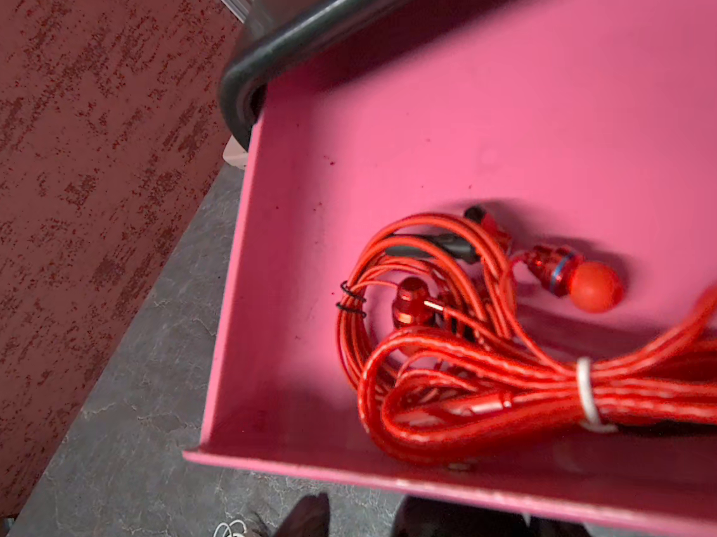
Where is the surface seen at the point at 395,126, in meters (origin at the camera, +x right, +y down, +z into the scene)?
(0.015, -0.049, 0.159)

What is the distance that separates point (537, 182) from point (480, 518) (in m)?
0.082

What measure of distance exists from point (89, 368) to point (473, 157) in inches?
26.41

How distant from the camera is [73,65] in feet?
1.928

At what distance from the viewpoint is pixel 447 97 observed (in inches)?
5.72

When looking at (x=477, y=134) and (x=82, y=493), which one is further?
(x=82, y=493)

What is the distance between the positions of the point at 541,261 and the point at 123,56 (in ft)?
2.201

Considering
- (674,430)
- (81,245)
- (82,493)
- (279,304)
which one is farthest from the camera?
(81,245)

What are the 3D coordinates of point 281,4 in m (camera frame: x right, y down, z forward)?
(-0.023, -0.080, 0.145)

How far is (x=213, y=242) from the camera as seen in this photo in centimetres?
55.7

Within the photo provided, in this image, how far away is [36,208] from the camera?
58.5 centimetres

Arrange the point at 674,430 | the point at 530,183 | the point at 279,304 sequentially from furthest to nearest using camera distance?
the point at 279,304 > the point at 530,183 > the point at 674,430

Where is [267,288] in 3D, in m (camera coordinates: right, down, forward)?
(-0.031, 0.007, 0.160)

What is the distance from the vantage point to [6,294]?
58.1 centimetres

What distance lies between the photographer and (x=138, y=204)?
0.654 m

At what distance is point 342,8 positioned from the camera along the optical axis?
0.401ft

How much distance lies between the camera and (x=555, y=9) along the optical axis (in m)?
0.123

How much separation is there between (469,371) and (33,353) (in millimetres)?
669

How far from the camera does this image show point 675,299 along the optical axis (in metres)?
0.086

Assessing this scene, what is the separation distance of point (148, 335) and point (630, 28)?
1.868 ft

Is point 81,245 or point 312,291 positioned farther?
point 81,245

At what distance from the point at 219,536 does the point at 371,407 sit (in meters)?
0.287

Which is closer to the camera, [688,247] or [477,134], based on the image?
[688,247]
